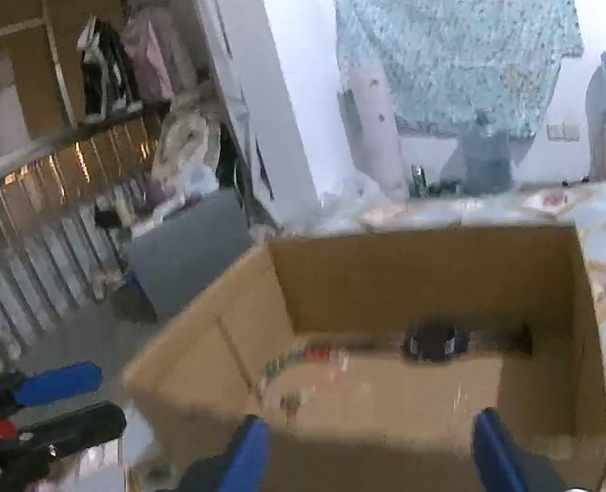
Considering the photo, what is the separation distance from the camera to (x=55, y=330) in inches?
86.95

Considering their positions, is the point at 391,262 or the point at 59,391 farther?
the point at 391,262

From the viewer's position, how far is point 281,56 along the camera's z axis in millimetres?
1894

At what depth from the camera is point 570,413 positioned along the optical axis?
23.4 cm

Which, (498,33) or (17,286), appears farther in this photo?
(17,286)

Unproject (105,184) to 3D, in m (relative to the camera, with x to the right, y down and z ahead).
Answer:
(-1.391, -0.474, 2.657)

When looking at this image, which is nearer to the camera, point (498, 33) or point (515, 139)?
point (498, 33)

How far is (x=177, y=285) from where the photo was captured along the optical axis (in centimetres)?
177.9

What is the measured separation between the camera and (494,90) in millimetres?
1951

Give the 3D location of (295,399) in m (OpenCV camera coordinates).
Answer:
(-0.009, 0.138, 0.356)

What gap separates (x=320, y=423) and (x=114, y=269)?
2.611 m

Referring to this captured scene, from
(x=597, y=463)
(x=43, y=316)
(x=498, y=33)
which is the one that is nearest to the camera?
(x=597, y=463)

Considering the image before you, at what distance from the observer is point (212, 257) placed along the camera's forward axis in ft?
6.063

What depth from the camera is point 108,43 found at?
2127 mm

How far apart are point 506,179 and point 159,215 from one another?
176.1 centimetres

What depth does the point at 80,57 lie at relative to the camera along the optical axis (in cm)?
240.4

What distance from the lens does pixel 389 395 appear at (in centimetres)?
32.3

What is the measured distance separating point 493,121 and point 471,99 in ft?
0.562

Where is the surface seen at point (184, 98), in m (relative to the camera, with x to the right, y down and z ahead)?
(-0.739, -0.911, 2.345)

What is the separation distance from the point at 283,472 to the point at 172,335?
15.5 cm

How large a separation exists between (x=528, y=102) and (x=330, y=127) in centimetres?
109.0

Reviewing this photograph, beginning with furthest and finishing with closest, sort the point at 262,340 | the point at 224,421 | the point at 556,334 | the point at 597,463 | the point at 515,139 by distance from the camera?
1. the point at 515,139
2. the point at 262,340
3. the point at 556,334
4. the point at 224,421
5. the point at 597,463

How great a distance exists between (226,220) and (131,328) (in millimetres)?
692
